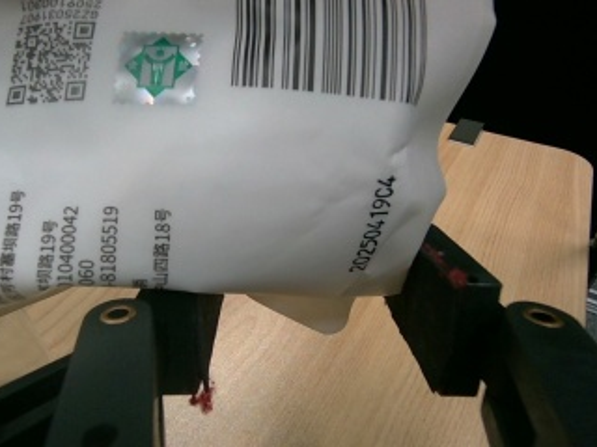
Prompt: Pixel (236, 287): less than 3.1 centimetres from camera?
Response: no

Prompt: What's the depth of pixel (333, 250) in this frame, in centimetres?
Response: It's roughly 6.4 centimetres from the lens.

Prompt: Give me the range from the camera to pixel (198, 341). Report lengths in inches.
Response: That's 2.6 inches.

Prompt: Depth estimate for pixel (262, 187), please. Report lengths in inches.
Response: Close to 2.3 inches.

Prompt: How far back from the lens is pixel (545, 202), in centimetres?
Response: About 28.7 centimetres.

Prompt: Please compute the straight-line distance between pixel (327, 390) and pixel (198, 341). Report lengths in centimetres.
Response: Just about 11.6 centimetres.

